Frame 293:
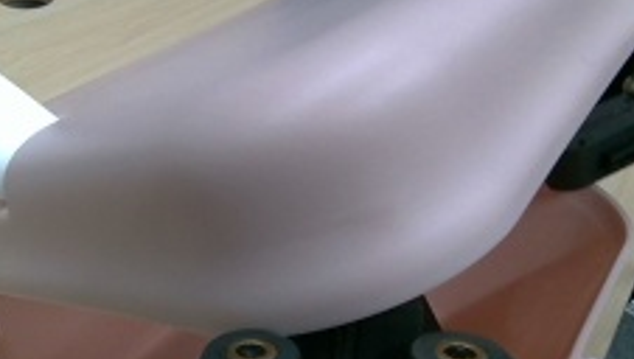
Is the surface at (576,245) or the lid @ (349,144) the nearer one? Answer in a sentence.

Weighing the surface at (576,245) against the lid @ (349,144) for camera distance, the nearer is the lid @ (349,144).

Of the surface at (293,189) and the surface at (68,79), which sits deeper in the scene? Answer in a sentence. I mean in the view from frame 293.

Given the surface at (293,189) and the surface at (68,79), the farther one from the lens is the surface at (68,79).

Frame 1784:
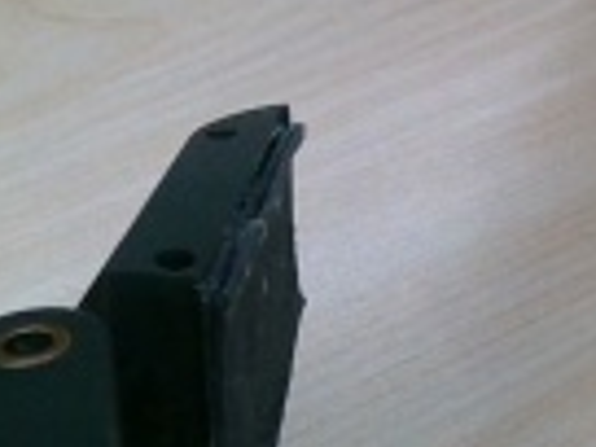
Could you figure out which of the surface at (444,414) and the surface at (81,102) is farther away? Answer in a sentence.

Between the surface at (444,414) and the surface at (81,102), the more distant from the lens is the surface at (81,102).

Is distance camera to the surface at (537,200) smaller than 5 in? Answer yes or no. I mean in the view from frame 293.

No

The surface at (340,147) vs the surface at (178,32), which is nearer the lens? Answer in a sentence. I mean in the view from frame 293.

Of the surface at (178,32) and the surface at (340,147), the one nearer the lens is the surface at (340,147).

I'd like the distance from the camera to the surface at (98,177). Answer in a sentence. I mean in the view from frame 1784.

The distance from the camera to the surface at (98,177) comes out to 6.8 in.

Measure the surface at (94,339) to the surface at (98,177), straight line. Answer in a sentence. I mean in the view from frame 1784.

The vector from the surface at (94,339) to the surface at (98,177) has a length of 4.1 in.

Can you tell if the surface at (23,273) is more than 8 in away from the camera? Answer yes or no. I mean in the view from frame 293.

No

